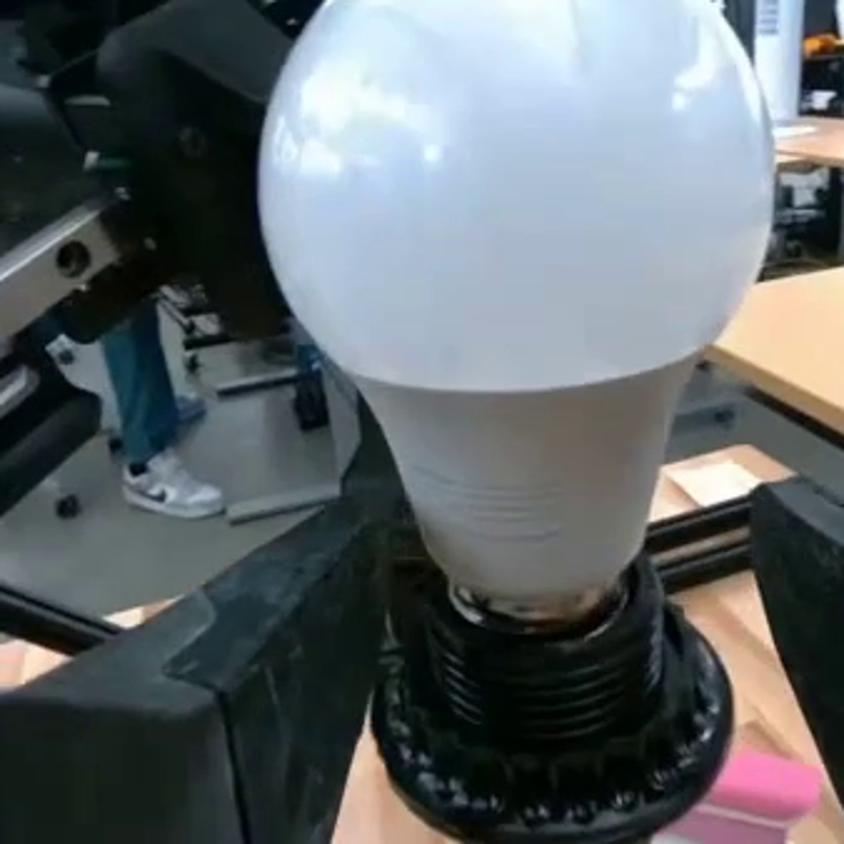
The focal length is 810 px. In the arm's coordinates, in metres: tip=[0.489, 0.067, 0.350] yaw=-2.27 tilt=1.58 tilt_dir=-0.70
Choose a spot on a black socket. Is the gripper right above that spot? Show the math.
Black socket: at (543, 670)
Going straight down, the gripper lands at: (588, 615)
Gap right in the picture ≈ -0.007 m
Gap up in the picture ≈ -0.006 m
Picture right, in the arm's axes = (cos(yaw), sin(yaw)) = (cos(-2.27), sin(-2.27)) = (-0.644, -0.765)
Picture up, in the arm's axes = (-sin(yaw), cos(yaw)) = (0.765, -0.644)
Move = gap right × picture right + gap up × picture up = -0.007 × (-0.644, -0.765) + (-0.006) × (0.765, -0.644) = (0.000, 0.009) m
Target = tip + move = (0.489, 0.067) + (0.000, 0.009) = (0.489, 0.076) m
Length of the move = √(0.000² + 0.009²) = 0.009 m
Lined up (within 0.02 m)? 0.009 < 0.02, so yes
